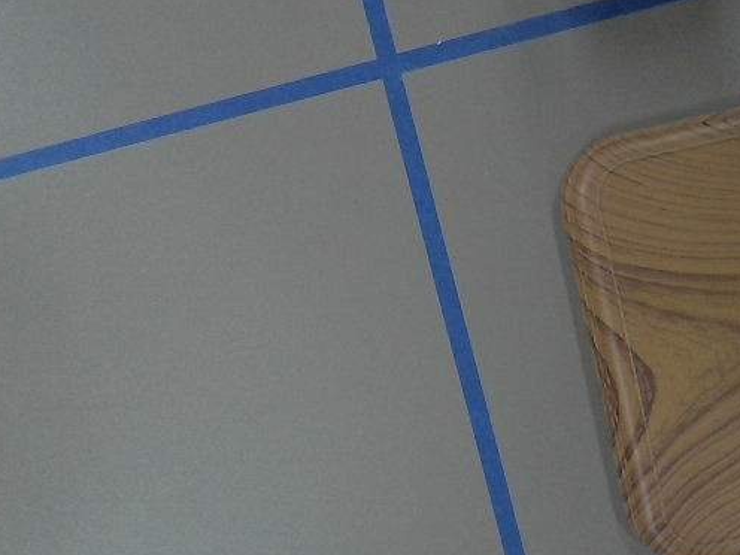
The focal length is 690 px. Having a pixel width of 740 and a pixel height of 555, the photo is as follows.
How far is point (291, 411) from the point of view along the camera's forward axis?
14.01 inches

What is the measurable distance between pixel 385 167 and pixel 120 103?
0.450ft

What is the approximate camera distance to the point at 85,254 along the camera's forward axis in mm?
351

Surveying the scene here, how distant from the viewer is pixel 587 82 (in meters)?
0.34

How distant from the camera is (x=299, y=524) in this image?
36.0 cm

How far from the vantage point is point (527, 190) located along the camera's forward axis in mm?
347

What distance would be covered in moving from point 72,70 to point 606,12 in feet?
0.88

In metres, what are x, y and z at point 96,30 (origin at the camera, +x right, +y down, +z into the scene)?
(-0.137, -0.124, 0.342)

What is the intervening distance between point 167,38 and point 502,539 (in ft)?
1.00

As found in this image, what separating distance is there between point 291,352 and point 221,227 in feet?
0.24

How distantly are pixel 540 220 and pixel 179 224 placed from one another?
0.598 ft

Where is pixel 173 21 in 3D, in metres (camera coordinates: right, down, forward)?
(-0.098, -0.128, 0.342)

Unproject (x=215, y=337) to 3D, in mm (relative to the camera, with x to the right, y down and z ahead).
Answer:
(-79, 31, 353)

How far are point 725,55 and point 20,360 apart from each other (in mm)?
388

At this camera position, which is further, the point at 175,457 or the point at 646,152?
the point at 175,457

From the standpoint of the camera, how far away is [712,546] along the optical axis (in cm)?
34.6

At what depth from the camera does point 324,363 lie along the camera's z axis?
354 millimetres

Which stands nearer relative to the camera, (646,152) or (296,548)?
(646,152)

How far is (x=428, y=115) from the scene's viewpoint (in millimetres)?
345

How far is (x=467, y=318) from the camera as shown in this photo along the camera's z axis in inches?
13.86
